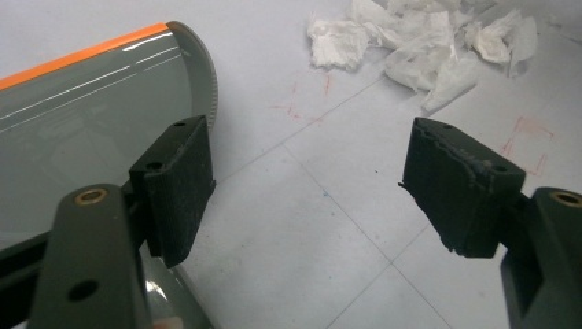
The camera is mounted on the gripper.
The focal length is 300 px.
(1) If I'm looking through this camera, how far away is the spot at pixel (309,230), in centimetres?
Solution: Depth: 16.0 centimetres.
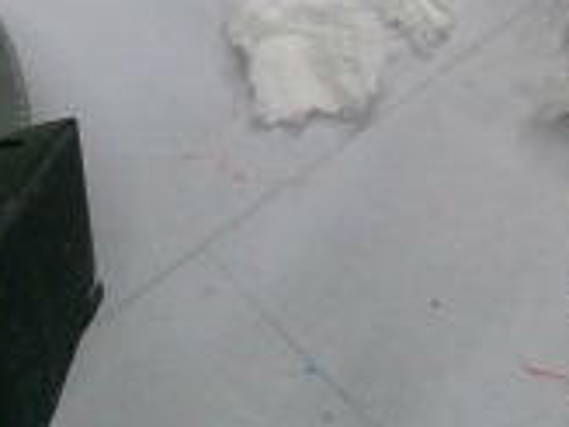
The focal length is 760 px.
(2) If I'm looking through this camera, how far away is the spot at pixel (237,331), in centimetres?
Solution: Depth: 18.2 centimetres.
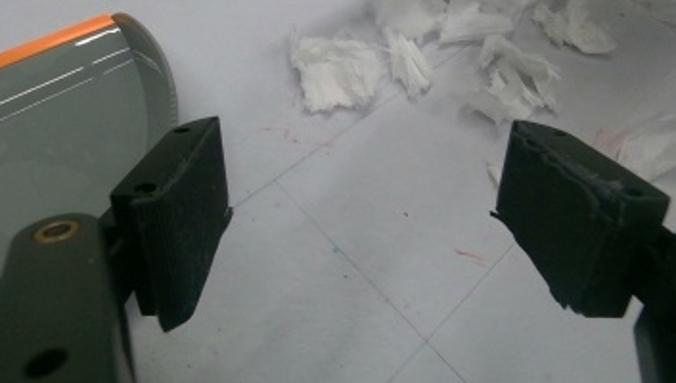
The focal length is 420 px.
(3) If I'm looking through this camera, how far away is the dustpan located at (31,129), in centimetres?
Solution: Depth: 18.5 centimetres.
